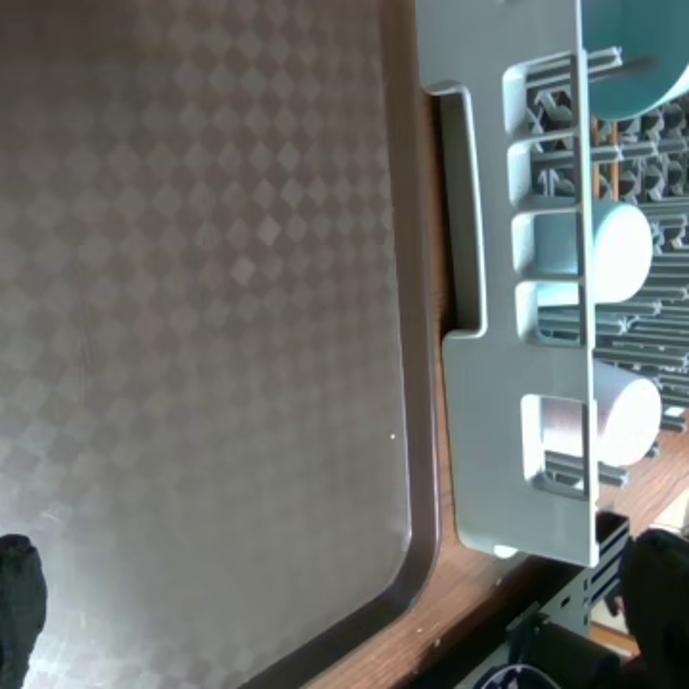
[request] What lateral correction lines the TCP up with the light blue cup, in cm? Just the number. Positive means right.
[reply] +20
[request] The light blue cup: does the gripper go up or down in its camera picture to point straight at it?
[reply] up
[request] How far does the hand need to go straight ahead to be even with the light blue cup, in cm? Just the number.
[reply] 34
